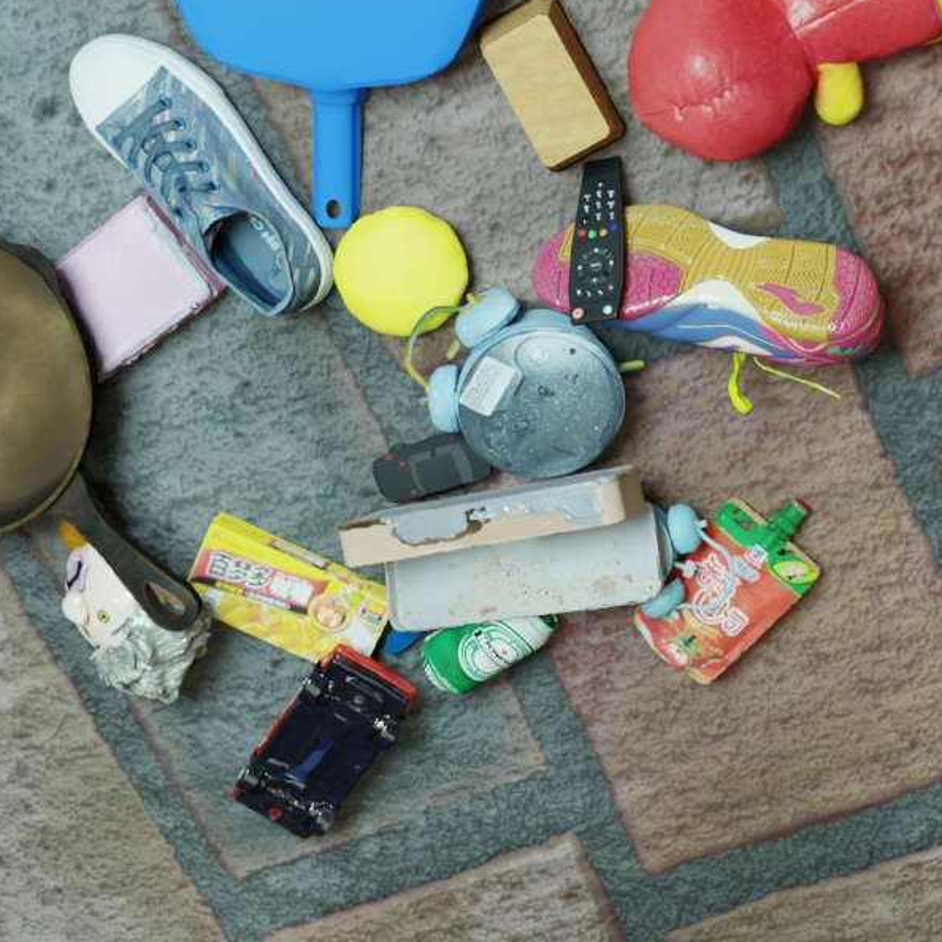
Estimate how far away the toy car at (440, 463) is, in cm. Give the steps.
Opposite edges: (376, 485), (482, 457)
Physical span: about 8.1 cm
Apparent span = sqrt((482 - 376)^2 + (485 - 457)^2) = 110 px
Focal length: about 1460 px
Distance = focal length * physical span / apparent span = 1460 * 8.1 / 110 = 107.5 cm
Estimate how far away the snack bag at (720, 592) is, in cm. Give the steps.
Opposite edges: (658, 654), (806, 506)
Physical span: about 15.6 cm
Apparent span = sqrt((806 - 658)^2 + (654 - 506)^2) = 209 px
Distance = focal length * physical span / apparent span = 1460 * 15.6 / 209 = 109.0 cm
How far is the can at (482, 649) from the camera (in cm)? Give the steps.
Opposite edges: (422, 652), (558, 627)
Physical span: about 10.4 cm
Apparent span = sqrt((558 - 422)^2 + (652 - 627)^2) = 138 px
Distance = focal length * physical span / apparent span = 1460 * 10.4 / 138 = 110.0 cm
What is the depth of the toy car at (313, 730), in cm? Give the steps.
Opposite edges: (383, 665), (269, 819)
Physical span: about 14.9 cm
Apparent span = sqrt((383 - 269)^2 + (819 - 665)^2) = 192 px
Distance = focal length * physical span / apparent span = 1460 * 14.9 / 192 = 113.3 cm
